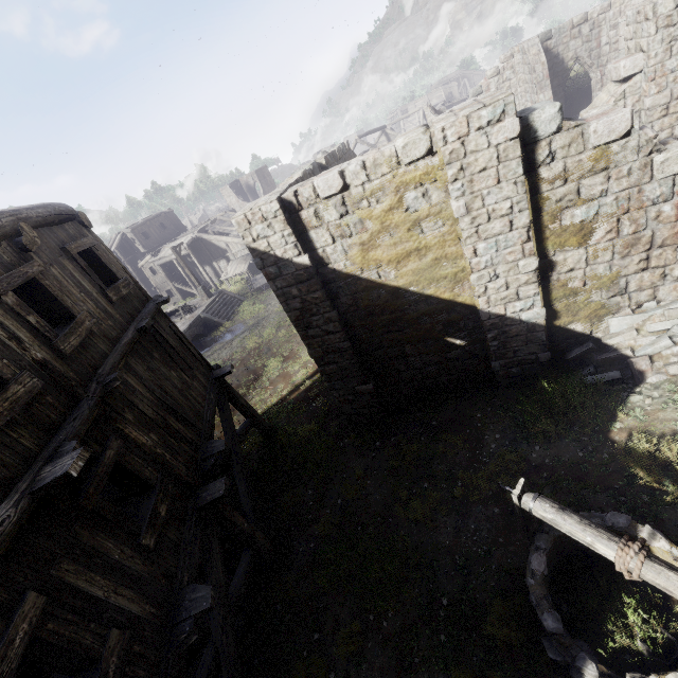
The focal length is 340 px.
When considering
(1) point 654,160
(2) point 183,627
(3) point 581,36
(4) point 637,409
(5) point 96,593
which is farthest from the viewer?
(3) point 581,36

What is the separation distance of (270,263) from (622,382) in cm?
836

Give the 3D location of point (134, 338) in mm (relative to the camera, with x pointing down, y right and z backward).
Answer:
(-12, -4554, -7531)

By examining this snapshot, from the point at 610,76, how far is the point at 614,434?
9997 mm

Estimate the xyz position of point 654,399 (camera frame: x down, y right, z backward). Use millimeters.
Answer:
(1200, 6210, -6680)

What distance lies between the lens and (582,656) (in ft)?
13.6

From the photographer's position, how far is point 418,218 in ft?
23.9

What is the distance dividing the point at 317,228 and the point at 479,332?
4.85 meters

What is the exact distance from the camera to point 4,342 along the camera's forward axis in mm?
4820

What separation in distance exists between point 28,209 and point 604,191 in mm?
11176

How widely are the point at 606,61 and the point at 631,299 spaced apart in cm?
2059

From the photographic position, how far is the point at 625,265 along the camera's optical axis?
7211mm

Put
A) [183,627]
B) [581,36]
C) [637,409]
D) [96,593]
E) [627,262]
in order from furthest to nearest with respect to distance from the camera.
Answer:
1. [581,36]
2. [627,262]
3. [637,409]
4. [183,627]
5. [96,593]

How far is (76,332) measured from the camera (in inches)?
241

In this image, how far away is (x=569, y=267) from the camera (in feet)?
24.3

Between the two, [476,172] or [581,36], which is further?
[581,36]

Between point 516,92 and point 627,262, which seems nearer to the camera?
point 627,262

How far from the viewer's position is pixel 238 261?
114 feet

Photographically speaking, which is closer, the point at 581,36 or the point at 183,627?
the point at 183,627

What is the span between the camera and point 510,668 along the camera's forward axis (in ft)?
15.5

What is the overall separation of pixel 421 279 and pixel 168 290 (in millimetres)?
37491

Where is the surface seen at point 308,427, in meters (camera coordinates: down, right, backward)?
(3.24, -1.10, -12.41)

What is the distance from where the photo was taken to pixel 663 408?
642 centimetres
